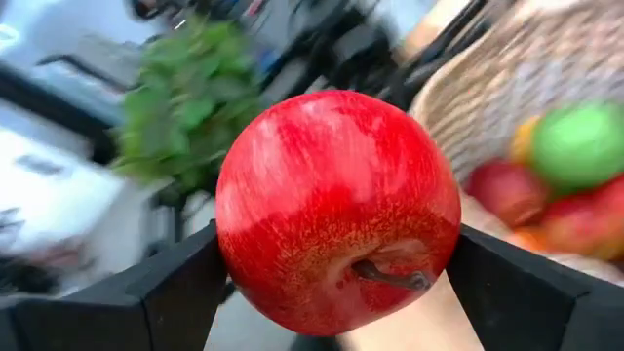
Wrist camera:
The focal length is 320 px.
(1) If a wipe transition reveals the image starting from the left edge, is the gripper revealed before or after the green fruit at (579, 131)?
Solution: before
(2) Suppose the picture is drawn on a screen starting at its bottom row. Which shows up first, the green fruit at (579, 131) or the red apple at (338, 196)?
Solution: the red apple
(3) Scanning the picture left to right like English text, which would you reach first, the red apple or the green fruit at (579, 131)?
Solution: the red apple
(4) A robot must reject the incorrect claim about distance to the camera. Which does it reject: the red apple is nearer or the green fruit at (579, 131) is nearer?
Solution: the green fruit is nearer
(5) Scanning this photo from top to bottom, which do you reach first, the red apple or the green fruit at (579, 131)?
Solution: the green fruit
